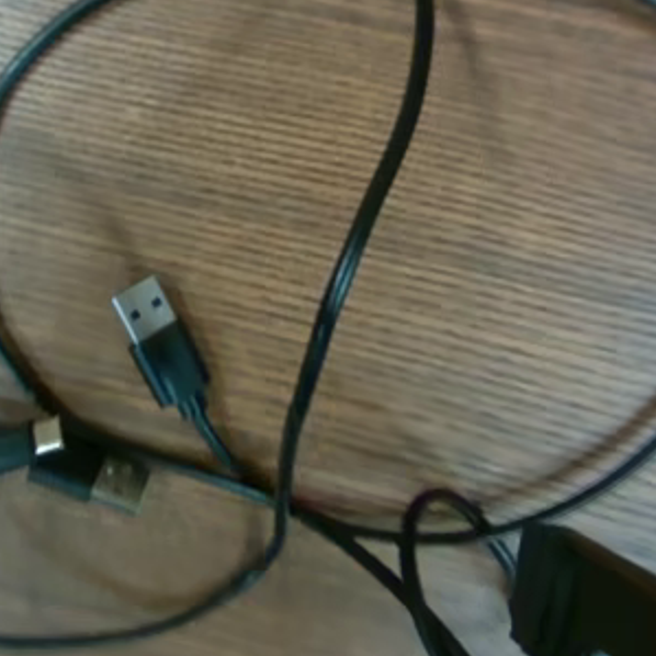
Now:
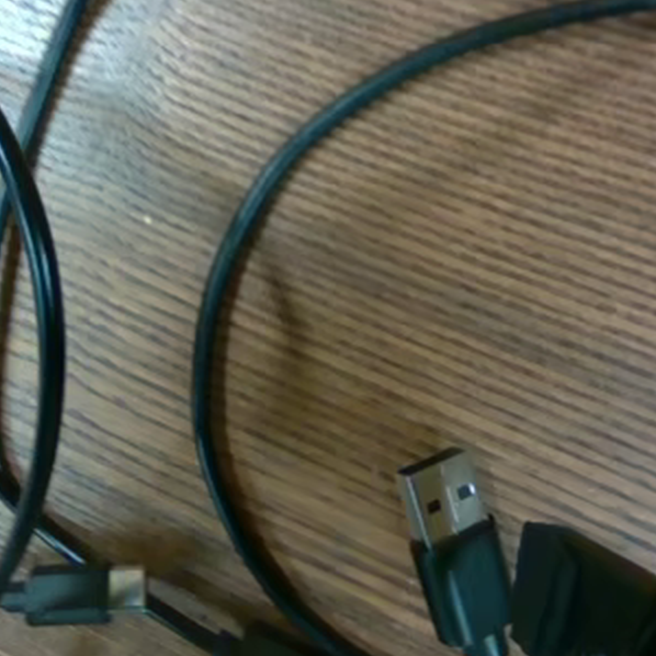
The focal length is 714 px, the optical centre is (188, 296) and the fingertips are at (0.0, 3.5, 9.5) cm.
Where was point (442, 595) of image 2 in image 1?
[155, 376]
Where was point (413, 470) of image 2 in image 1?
[118, 294]
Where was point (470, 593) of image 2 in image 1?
[174, 371]
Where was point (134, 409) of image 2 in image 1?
out of view
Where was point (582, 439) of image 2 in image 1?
[231, 254]
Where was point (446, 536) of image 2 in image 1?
[149, 335]
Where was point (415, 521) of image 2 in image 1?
[125, 328]
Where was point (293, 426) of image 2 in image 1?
[42, 285]
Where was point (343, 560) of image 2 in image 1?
[95, 374]
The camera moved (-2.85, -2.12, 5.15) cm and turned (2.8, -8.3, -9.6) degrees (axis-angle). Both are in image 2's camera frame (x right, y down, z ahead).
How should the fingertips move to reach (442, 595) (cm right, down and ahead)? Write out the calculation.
Same point in image 1: (155, 376)
Lens distortion: small
Corrected for the turn = (155, 376) rotated by (-2.8, 8.3, 9.6) degrees = (242, 414)
Disparity in x = 242 - 442 = -200 px
Pixels from centre = 242 - 188 = 54 px
Depth = (focal length · move right - pixels from centre · move ahead) / disparity = (714 · (-2.85) - 54 · 5.15) / (-200) = (-2034.9 - 278.1) / (-200) = -2313 / (-200) = 11.6 cm
Right of the camera = (x - centre x) · depth / focal length = (442 - 188) · 11.6 / 714 = 4.1 cm
Down from the camera = (y - centre y) · depth / focal length = (595 - 296) · 11.6 / 714 = 4.9 cm
From the fingertips = (right, down, depth) - fingertips = (4.1, 4.9, 11.6) - (0.0, 3.5, 9.5) = (4.1, 1.4, 2.1) cm
Between the fingers? no
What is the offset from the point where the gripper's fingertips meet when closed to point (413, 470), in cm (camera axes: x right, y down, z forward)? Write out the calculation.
Same point in image 1: (118, 294)
Lens distortion: small
Corrected for the turn = (118, 294) rotated by (-2.8, 8.3, 9.6) degrees = (220, 326)
Disparity in x = 220 - 413 = -193 px
Pixels from centre = 220 - 188 = 32 px
Depth = (focal length · move right - pixels from centre · move ahead) / disparity = (714 · (-2.85) - 32 · 5.15) / (-193) = (-2034.9 - 164.8) / (-193) = -2199.7 / (-193) = 11.4 cm
Right of the camera = (x - centre x) · depth / focal length = (413 - 188) · 11.4 / 714 = 3.6 cm
Down from the camera = (y - centre y) · depth / focal length = (470 - 296) · 11.4 / 714 = 2.8 cm
From the fingertips = (right, down, depth) - fingertips = (3.6, 2.8, 11.4) - (0.0, 3.5, 9.5) = (3.6, -0.7, 1.9) cm
Between the fingers? no
